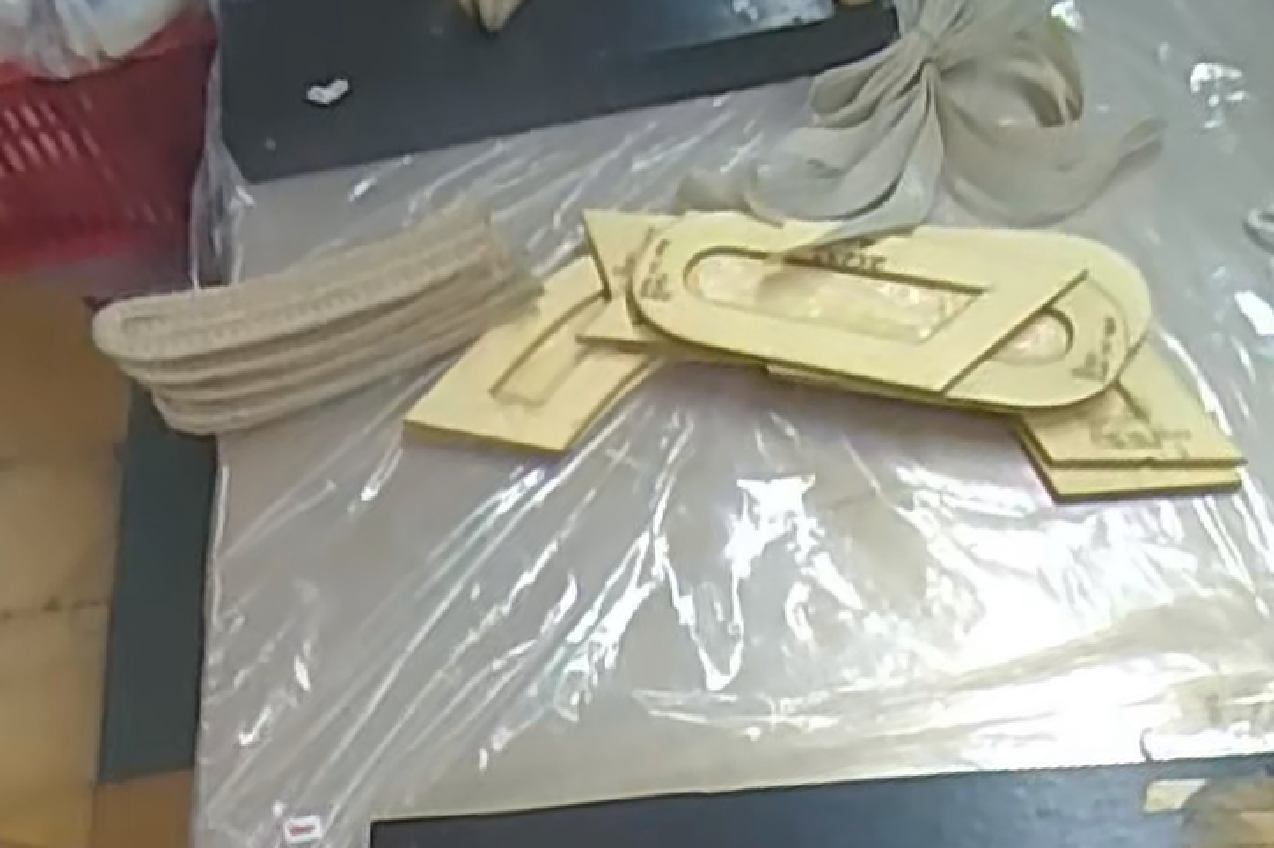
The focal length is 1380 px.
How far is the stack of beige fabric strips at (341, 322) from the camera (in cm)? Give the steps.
Edges: (120, 372), (526, 263)
Real span: about 15.6 cm
Span in pixels = sqrt((526 - 120)^2 + (372 - 263)^2) = 420 px
Depth = focal length * real span / span in pixels = 1380 * 15.6 / 420 = 51.3 cm
